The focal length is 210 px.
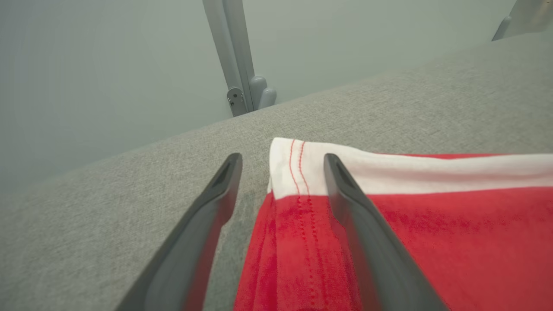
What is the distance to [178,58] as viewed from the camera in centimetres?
38.6

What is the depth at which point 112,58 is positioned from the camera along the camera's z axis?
1.126ft

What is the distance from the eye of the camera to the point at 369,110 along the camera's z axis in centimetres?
17.5

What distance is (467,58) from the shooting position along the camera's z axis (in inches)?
9.55

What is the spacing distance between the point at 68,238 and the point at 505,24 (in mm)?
1121

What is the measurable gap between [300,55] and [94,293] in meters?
0.500

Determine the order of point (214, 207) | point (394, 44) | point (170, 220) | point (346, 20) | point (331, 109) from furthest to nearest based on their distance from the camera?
point (394, 44)
point (346, 20)
point (331, 109)
point (170, 220)
point (214, 207)

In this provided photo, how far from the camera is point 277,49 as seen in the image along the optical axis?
0.455 meters

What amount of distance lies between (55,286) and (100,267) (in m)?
0.021

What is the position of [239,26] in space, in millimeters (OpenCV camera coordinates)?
(-72, -228, 399)

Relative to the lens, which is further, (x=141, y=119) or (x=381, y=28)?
(x=381, y=28)

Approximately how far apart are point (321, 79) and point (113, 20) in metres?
0.436

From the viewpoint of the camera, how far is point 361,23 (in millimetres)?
483

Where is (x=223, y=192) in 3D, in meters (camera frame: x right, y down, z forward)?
(-0.021, 0.018, 0.081)

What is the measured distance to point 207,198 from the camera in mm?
77

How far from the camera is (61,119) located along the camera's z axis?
36.7 centimetres

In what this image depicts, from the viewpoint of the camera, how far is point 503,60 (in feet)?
0.753

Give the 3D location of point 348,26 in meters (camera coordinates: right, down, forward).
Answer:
(0.162, -0.274, 0.477)

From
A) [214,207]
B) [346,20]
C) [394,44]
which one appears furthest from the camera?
[394,44]

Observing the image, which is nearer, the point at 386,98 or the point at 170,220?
the point at 170,220

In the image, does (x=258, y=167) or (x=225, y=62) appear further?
(x=225, y=62)

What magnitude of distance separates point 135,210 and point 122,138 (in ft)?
1.319
